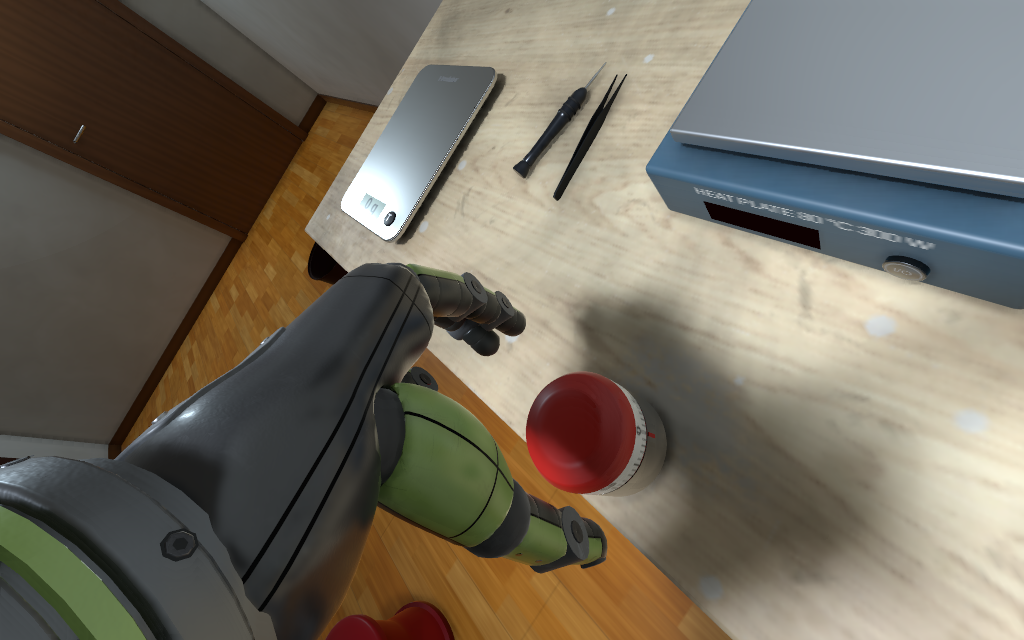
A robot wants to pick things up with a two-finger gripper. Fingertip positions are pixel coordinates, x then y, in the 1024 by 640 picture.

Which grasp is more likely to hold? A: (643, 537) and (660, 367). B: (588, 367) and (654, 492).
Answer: B

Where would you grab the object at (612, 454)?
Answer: [[578, 513], [617, 364]]

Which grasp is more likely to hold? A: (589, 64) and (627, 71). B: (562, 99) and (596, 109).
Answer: B

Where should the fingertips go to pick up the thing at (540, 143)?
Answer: [[555, 108], [587, 122]]

